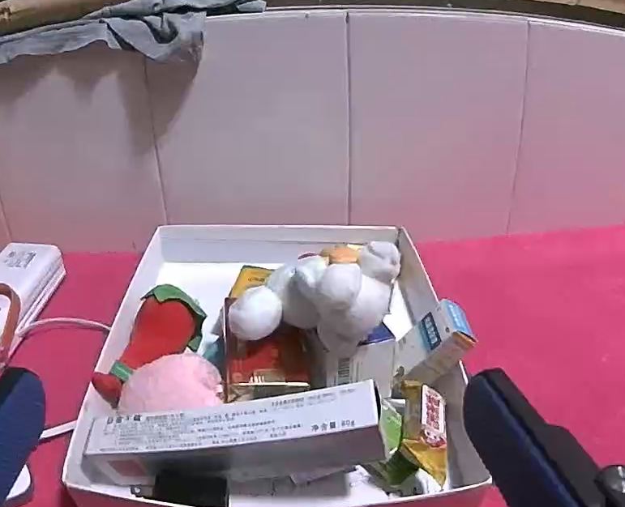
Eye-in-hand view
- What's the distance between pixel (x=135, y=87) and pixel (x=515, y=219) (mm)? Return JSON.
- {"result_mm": 445}
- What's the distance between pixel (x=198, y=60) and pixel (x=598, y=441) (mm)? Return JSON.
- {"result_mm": 475}
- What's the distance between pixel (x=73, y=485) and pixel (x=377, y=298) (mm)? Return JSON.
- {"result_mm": 206}
